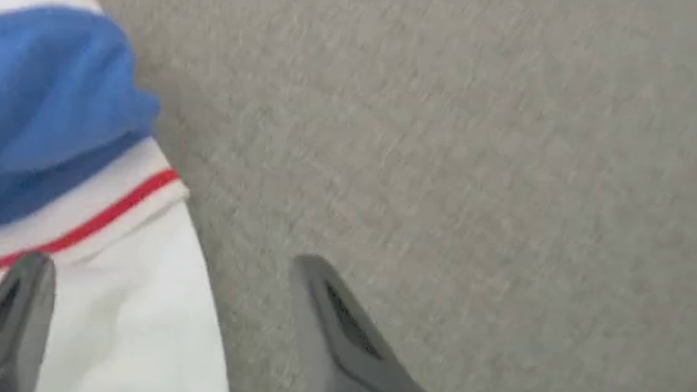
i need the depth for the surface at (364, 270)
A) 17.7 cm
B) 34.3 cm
A
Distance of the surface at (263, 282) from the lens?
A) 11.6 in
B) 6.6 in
B
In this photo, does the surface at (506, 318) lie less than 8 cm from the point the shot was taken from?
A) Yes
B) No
B
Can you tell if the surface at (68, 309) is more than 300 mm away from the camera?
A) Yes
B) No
B
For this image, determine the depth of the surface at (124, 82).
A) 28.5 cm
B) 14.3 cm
B
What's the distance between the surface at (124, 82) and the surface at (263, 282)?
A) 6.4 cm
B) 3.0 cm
A
